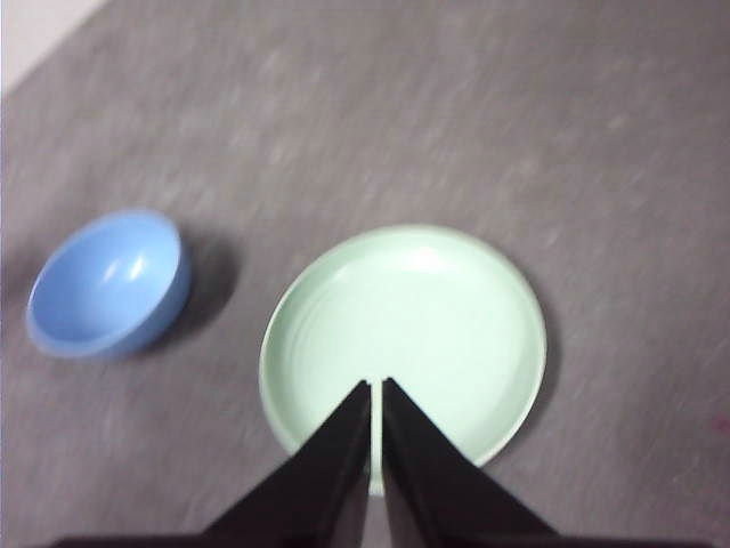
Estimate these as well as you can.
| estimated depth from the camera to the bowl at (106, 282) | 48.3 cm |
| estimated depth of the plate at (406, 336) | 39.0 cm |
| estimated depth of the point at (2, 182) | 63.8 cm |
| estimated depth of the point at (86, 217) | 56.3 cm |
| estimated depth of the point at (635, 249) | 38.7 cm |
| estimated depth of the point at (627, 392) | 33.2 cm |
